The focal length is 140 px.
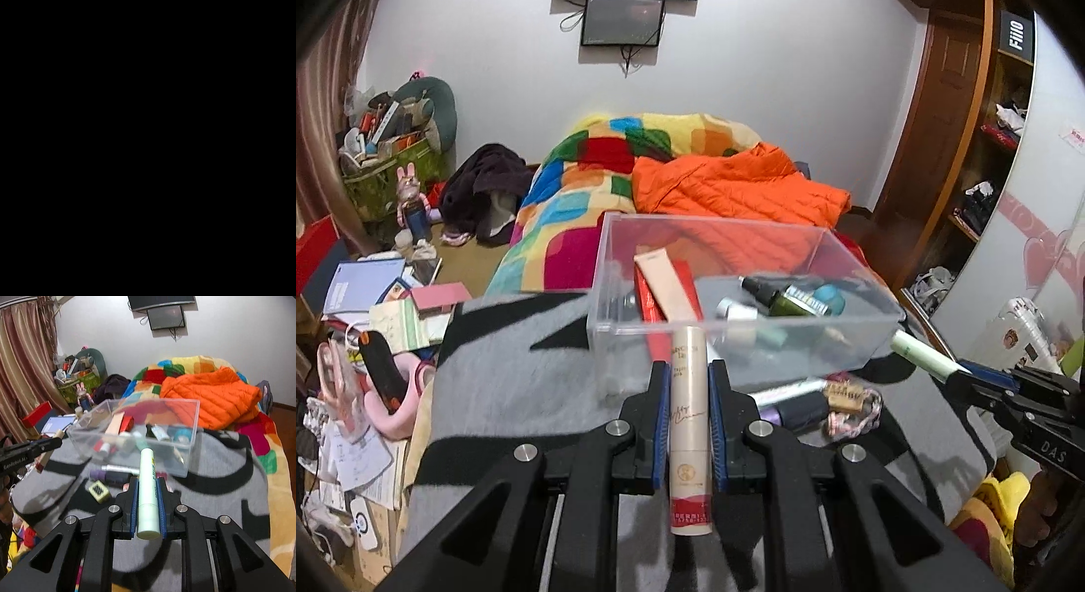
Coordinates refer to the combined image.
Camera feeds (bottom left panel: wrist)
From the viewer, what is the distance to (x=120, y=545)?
149mm

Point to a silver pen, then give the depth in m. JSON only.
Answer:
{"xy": [121, 468], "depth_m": 0.244}

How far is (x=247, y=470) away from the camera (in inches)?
8.18

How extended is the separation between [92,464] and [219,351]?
5.788ft

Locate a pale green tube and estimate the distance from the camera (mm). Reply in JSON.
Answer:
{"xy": [148, 489], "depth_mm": 99}

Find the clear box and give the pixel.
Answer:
[163,457]

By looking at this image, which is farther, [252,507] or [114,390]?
[114,390]

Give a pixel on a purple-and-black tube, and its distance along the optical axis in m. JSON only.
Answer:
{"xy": [111, 476], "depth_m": 0.224}

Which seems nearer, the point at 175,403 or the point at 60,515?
the point at 60,515

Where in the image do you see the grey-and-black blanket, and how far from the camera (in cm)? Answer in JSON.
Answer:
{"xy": [216, 501], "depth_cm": 18.3}

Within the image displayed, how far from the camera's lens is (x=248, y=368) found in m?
1.224

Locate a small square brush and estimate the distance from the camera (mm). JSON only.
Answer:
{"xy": [99, 490], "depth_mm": 209}

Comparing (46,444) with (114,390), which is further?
(114,390)

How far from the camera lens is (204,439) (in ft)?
0.932

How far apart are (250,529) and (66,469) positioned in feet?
1.218

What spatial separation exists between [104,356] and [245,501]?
2.105 metres

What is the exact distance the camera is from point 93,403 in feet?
4.191

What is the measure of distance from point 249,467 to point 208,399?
0.357 metres

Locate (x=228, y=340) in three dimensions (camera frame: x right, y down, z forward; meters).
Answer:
(0.937, -1.197, 1.085)

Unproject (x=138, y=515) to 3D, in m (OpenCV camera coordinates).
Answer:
(-0.006, 0.046, 0.081)

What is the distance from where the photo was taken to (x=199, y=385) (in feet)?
1.833

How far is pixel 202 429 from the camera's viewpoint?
0.311 metres

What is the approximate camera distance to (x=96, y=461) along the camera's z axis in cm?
29.3
